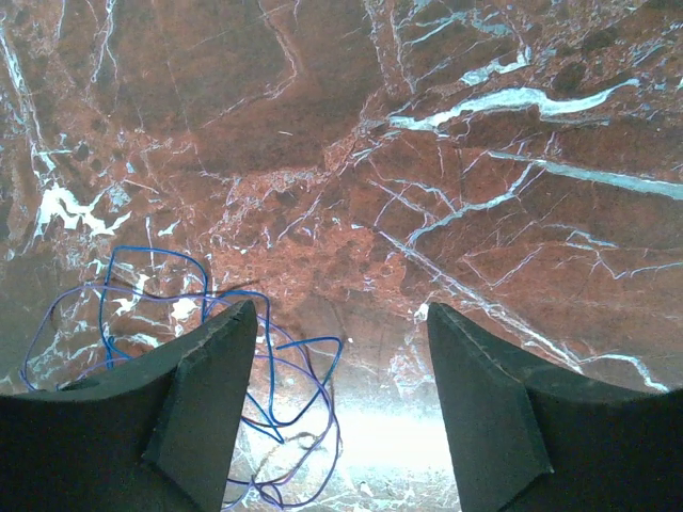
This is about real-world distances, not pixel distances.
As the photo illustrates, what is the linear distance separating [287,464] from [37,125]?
313mm

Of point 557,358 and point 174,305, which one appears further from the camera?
point 174,305

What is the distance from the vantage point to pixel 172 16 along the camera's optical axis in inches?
10.75

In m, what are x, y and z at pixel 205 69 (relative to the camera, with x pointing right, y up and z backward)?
(-0.091, 0.124, -0.271)

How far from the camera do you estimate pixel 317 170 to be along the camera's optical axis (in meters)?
0.259

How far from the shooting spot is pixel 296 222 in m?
0.267

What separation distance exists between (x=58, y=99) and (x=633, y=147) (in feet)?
1.236

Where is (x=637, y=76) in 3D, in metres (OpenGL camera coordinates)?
(0.147, 0.092, -0.208)

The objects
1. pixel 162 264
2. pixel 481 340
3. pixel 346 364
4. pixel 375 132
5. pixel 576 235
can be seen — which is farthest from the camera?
pixel 162 264

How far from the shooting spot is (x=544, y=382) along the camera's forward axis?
0.255 feet

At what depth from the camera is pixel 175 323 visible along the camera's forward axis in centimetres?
30.3

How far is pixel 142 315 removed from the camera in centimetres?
31.0

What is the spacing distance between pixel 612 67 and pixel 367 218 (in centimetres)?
14.8

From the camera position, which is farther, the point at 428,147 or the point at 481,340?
the point at 428,147

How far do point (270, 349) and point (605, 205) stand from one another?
218 mm

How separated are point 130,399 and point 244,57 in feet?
0.819

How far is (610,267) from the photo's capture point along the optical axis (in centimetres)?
22.1

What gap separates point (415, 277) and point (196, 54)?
0.202 meters

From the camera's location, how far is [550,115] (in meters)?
0.220

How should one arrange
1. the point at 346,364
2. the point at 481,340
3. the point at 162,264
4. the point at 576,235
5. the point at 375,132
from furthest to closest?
the point at 162,264, the point at 346,364, the point at 375,132, the point at 576,235, the point at 481,340

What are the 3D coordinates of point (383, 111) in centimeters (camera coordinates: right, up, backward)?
(2.3, 8.6, -24.4)

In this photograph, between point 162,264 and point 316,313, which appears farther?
point 162,264

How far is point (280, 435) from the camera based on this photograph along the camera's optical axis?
0.290 metres
